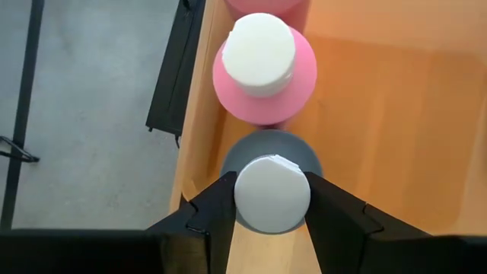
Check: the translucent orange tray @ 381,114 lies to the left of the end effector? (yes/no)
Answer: no
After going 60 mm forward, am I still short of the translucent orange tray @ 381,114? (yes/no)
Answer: yes
